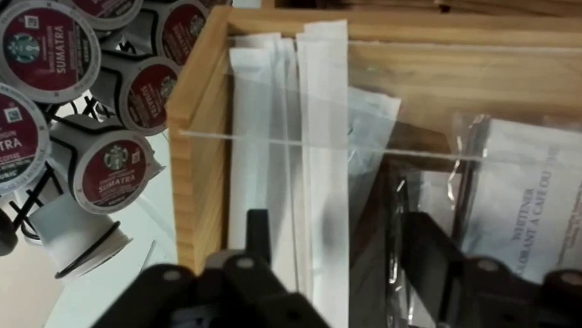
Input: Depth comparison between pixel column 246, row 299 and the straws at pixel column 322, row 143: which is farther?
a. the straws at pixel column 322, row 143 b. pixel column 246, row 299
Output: a. the straws at pixel column 322, row 143
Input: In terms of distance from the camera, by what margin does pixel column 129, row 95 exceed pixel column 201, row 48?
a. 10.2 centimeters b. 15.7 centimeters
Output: a. 10.2 centimeters
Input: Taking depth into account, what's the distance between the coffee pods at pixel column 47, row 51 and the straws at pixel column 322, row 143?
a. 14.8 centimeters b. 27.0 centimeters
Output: a. 14.8 centimeters
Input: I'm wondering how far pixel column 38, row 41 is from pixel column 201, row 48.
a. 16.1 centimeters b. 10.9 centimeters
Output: b. 10.9 centimeters
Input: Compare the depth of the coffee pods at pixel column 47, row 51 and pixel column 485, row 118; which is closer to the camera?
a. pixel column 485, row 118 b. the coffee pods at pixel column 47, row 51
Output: a. pixel column 485, row 118
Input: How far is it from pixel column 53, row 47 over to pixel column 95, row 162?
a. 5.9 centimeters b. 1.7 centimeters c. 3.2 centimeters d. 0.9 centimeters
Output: a. 5.9 centimeters
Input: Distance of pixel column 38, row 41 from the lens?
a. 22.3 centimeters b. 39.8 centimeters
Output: a. 22.3 centimeters
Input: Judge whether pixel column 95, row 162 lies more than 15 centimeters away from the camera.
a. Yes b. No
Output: a. Yes
